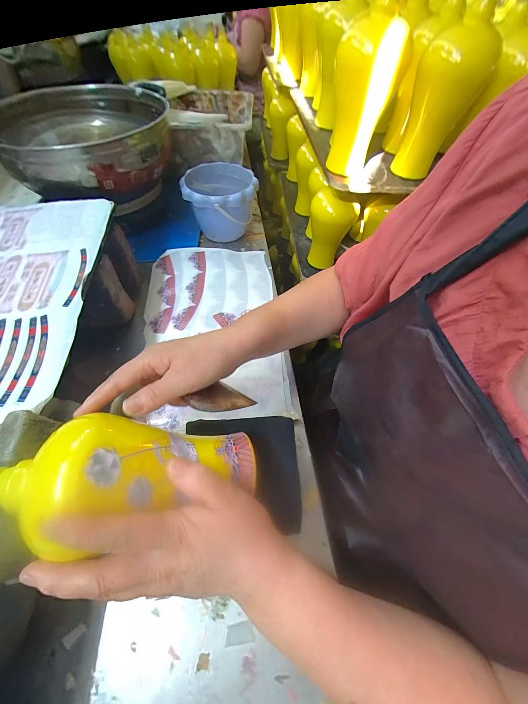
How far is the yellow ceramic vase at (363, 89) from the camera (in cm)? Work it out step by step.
Endpoints: (397, 0), (329, 171)
True size ≈ 30.2 cm
Apparent size = √((397 - 329)² + (171 - 0)²) = 184 px
Focal length ≈ 250 px
Distance from the camera = focal length · true size / apparent size = 250 · 30.2 / 184 = 41.0 cm
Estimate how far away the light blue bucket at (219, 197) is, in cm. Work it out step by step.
Endpoints: (219, 161), (219, 243)
True size ≈ 18.5 cm
Apparent size = 243 - 161 = 82 px
Distance from the camera = focal length · true size / apparent size = 250 · 18.5 / 82 = 56.4 cm
